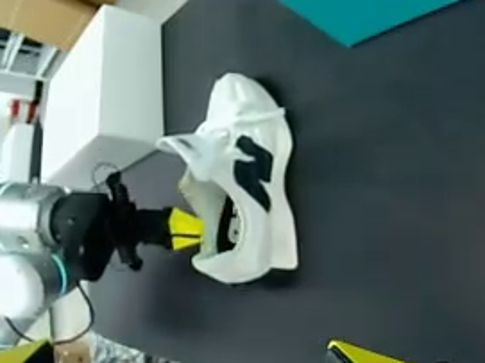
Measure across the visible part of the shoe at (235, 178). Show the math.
Physical size ~ 13.7 cm
Edges: (184, 194), (287, 163)
Size in pixels = sqrt((287 - 184)**2 + (194 - 163)**2) = 108 px
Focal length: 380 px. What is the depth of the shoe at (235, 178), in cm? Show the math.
Distance = focal length * physical size / size in pixels = 380 * 13.7 / 108 = 48.2 cm
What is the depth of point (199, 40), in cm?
65.7
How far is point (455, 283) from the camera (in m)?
0.29
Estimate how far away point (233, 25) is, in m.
0.58
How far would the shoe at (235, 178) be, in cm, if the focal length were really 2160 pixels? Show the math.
Distance = focal length * physical size / size in pixels = 2160 * 13.7 / 108 = 274.0 cm
